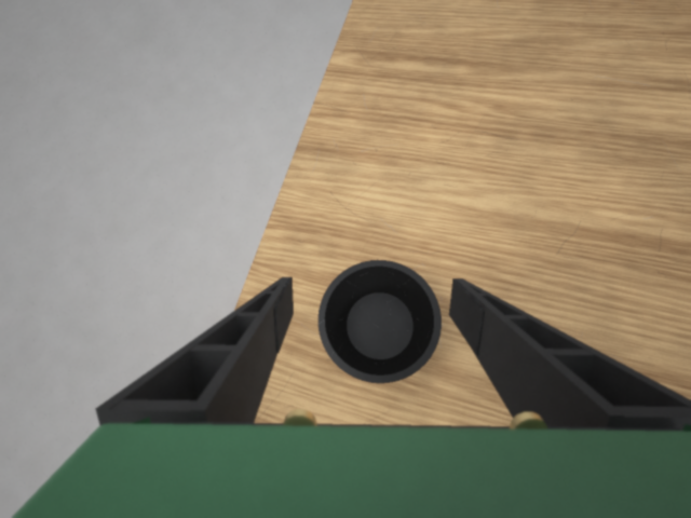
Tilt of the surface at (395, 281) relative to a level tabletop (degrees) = 71
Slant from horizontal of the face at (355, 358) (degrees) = 70
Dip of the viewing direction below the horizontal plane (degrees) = 68
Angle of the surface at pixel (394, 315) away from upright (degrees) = 90
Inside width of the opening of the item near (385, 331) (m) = 0.066
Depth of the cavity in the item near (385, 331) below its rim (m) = 0.029
